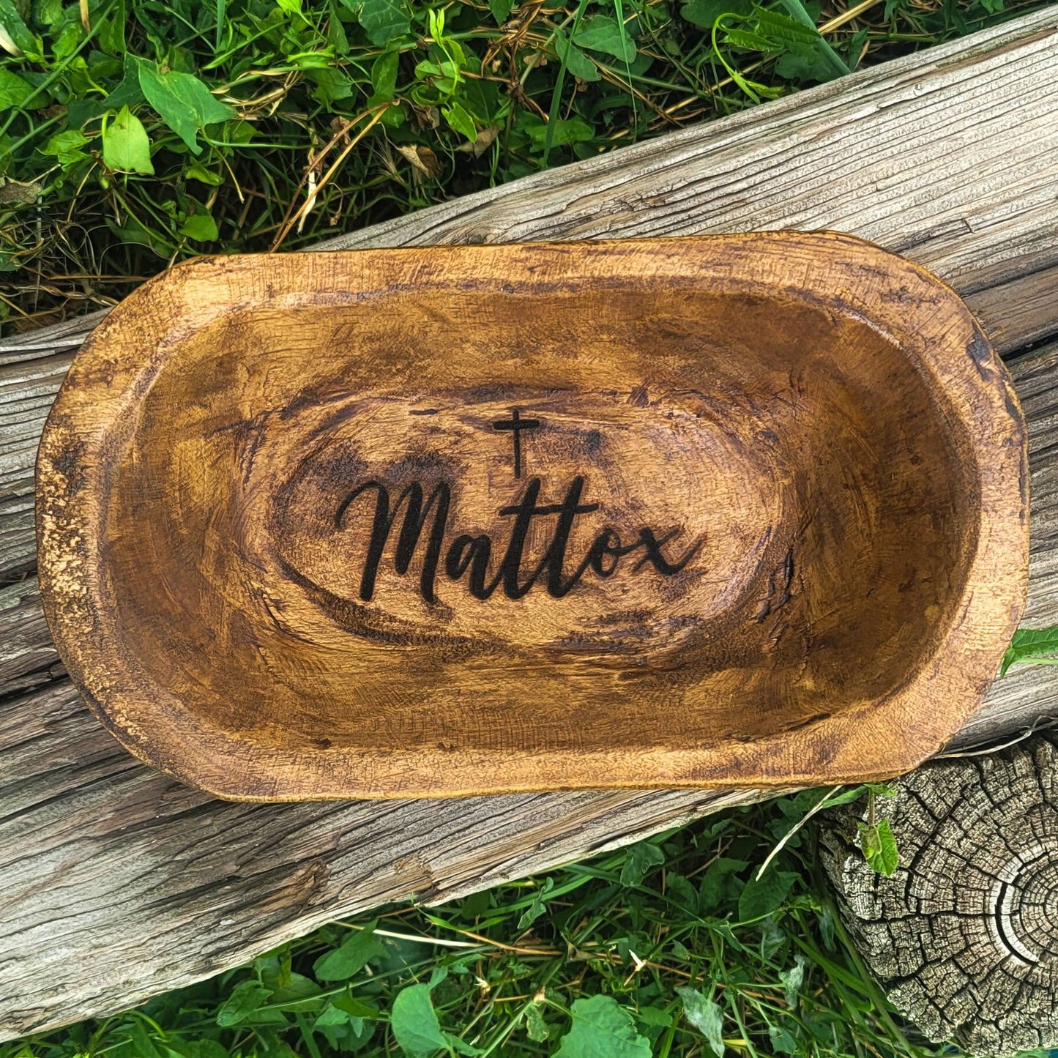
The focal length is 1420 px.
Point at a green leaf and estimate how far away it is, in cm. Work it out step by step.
Position in the image: (181, 102)
Endpoints: (135, 61), (215, 124)
Apparent size = √((215 - 135)² + (124 - 61)²) = 102 px
Real size ≈ 2.7 cm
Depth = focal length · real size / apparent size = 1420 · 2.7 / 102 = 37.6 cm
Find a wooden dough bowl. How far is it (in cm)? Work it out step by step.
Position in the image: (534, 514)
Endpoints: (45, 529), (1022, 507)
Apparent size = √((1022 - 45)² + (529 - 507)²) = 977 px
Real size ≈ 26.7 cm
Depth = focal length · real size / apparent size = 1420 · 26.7 / 977 = 38.8 cm
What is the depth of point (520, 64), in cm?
43.5
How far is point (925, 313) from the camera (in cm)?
35.3
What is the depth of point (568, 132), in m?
0.436
